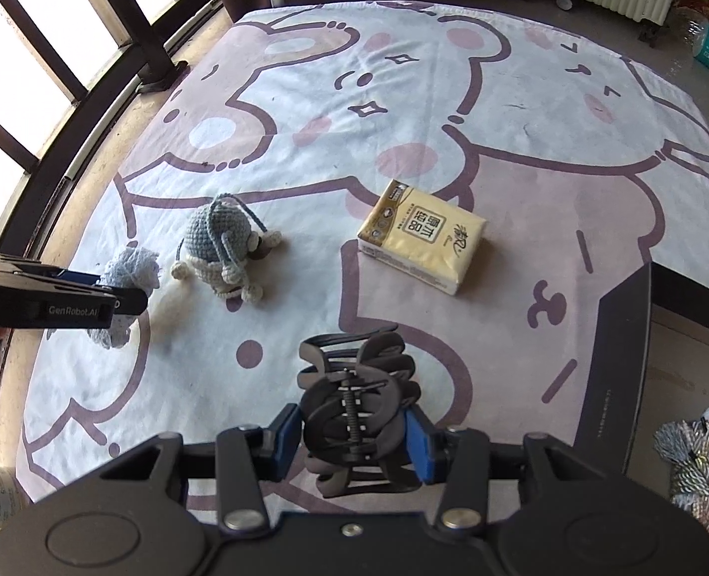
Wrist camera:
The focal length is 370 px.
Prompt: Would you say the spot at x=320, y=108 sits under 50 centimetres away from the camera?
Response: Yep

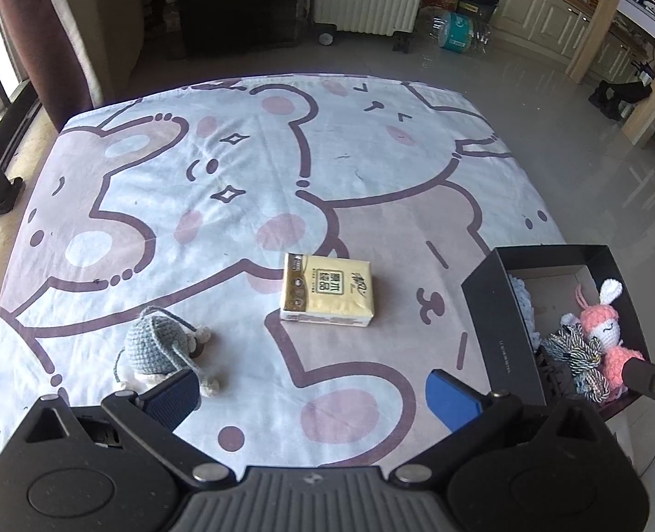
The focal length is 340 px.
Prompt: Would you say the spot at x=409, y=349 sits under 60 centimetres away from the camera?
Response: Yep

